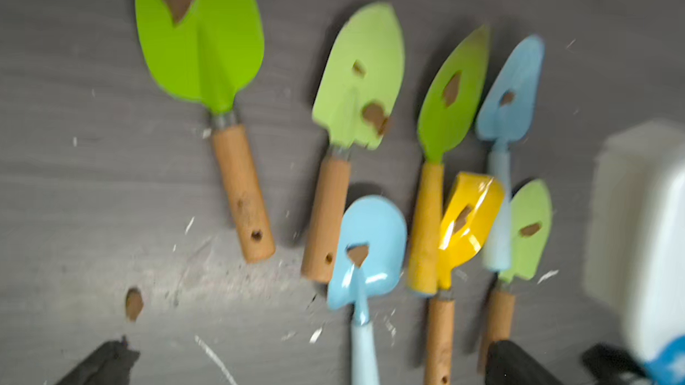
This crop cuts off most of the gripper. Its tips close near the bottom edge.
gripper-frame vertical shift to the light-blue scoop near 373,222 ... down by 8.8 cm
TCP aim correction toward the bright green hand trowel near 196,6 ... left by 6.0 cm and up by 6.4 cm
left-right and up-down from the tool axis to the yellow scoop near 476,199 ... right by 15.9 cm and down by 9.6 cm
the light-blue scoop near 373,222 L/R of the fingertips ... right
